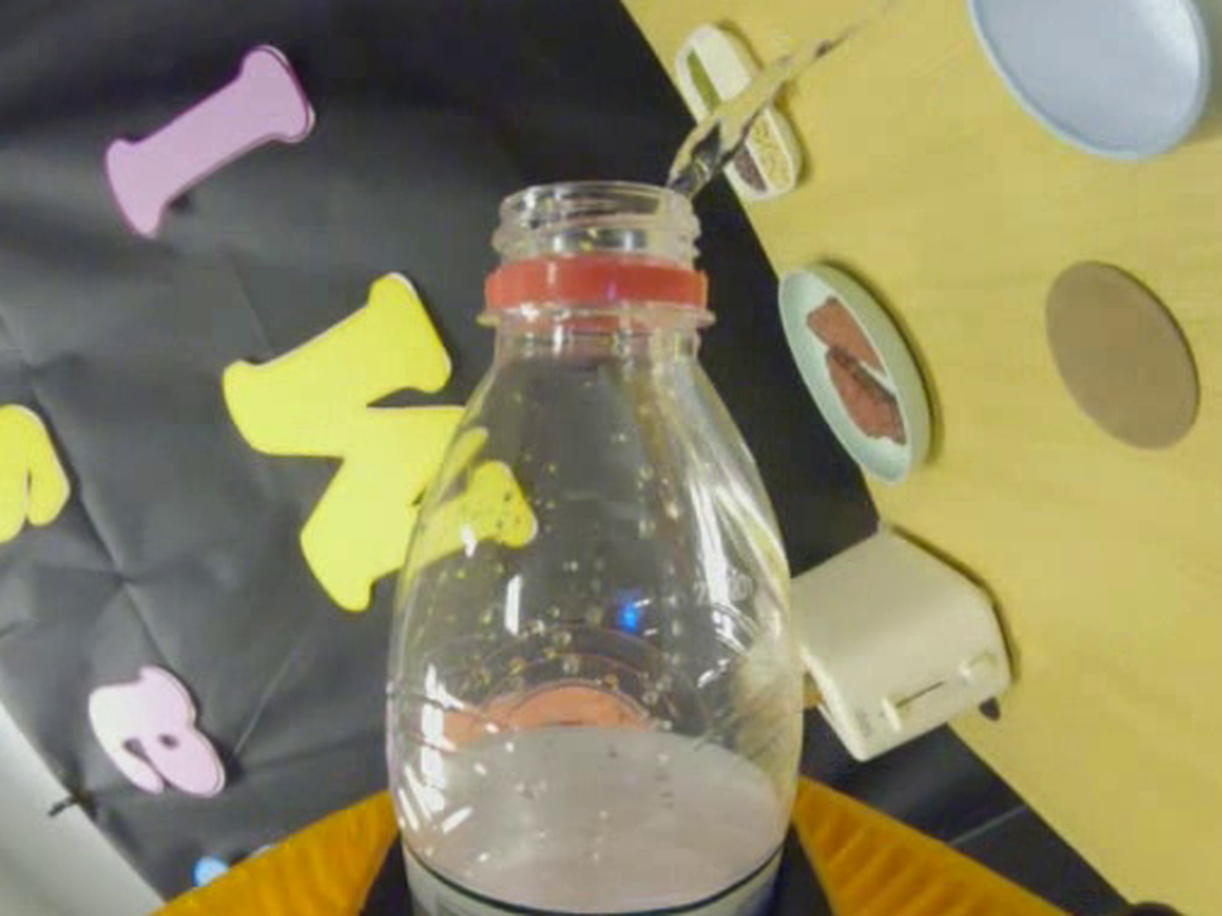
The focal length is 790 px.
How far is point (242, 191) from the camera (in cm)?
83.0
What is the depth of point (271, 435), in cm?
90.2
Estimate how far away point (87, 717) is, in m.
1.05
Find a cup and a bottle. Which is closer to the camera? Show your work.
Cup: at (1131, 78), depth ≈ 12.8 cm
Bottle: at (596, 668), depth ≈ 9.2 cm
Compare the depths: 9.2 < 12.8
Closer to the camera: bottle
